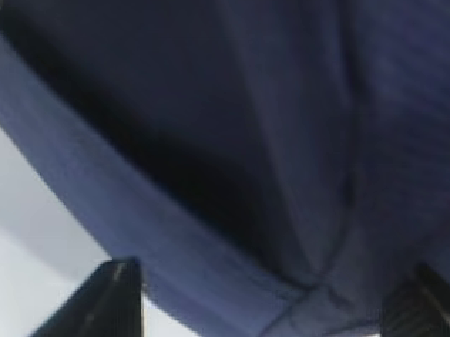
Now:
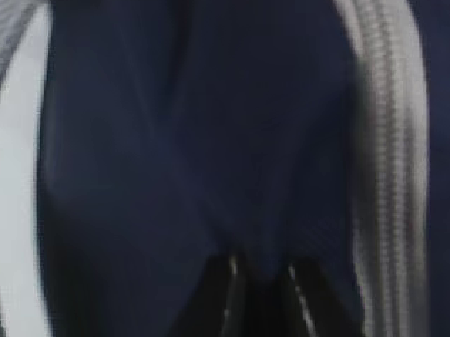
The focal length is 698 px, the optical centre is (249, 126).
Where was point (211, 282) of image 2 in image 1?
on the gripper
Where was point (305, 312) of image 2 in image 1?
on the gripper
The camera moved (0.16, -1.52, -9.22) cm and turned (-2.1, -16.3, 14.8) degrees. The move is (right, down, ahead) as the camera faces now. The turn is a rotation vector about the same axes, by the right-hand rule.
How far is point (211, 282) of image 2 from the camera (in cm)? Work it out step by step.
Same point in image 1: it moves with the camera, so can't triangulate
Estimated depth ≈ 10.6 cm
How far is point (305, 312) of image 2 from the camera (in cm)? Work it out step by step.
Same point in image 1: it moves with the camera, so can't triangulate
Estimated depth ≈ 9.5 cm
